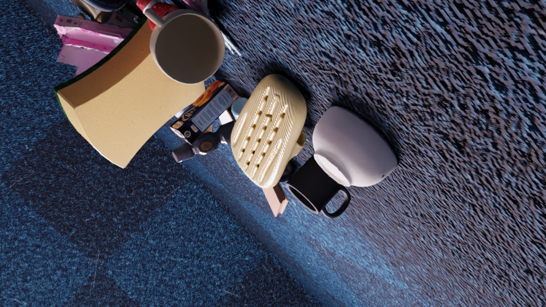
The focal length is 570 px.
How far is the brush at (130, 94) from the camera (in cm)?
105.7
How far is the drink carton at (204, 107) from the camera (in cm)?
105.6
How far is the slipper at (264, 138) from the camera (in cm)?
87.7
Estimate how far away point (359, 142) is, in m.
0.692
